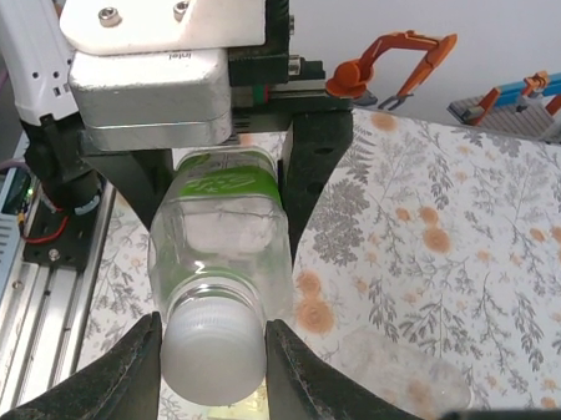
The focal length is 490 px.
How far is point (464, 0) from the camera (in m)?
0.68
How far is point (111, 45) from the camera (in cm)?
12.5
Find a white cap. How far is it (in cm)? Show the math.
Position in the image: (213, 339)
Edges: (213, 297), (213, 405)
Apparent size = 405 - 297 = 108 px
Physical size: about 3.3 cm
Depth = focal length * physical size / apparent size = 490 * 3.3 / 108 = 15.0 cm
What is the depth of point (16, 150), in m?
0.62
